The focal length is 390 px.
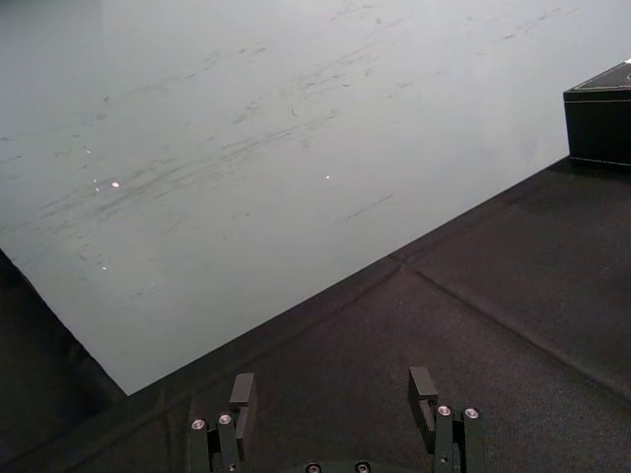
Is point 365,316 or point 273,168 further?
point 273,168

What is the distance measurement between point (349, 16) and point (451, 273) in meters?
0.428

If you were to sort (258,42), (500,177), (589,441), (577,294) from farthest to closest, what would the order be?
(500,177), (258,42), (577,294), (589,441)

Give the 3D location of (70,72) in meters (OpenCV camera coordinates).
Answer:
(-0.375, -0.248, 0.584)

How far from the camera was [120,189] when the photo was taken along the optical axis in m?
0.618

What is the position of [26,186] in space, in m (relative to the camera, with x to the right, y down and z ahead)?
(-0.458, -0.078, 0.606)

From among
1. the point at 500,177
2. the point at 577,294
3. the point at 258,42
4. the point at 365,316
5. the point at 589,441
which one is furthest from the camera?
the point at 500,177

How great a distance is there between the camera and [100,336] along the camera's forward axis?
2.195 ft

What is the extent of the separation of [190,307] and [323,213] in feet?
0.939

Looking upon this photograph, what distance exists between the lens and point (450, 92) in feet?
2.270

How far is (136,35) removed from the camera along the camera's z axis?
58.0 cm

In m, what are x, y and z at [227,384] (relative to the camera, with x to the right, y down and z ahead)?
(-0.115, 0.187, 0.490)

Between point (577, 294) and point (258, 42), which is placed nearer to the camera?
point (577, 294)

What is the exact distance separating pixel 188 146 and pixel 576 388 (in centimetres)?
57.4

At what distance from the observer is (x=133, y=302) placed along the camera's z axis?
0.664 meters

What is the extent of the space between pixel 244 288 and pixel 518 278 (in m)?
0.443

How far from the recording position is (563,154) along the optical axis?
2.659 feet

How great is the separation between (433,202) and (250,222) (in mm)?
345

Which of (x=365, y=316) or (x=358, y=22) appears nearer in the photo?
(x=365, y=316)

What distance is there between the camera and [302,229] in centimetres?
68.9

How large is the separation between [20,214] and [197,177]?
28.4 centimetres

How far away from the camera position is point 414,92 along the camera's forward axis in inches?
26.47

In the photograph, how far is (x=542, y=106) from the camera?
0.761m
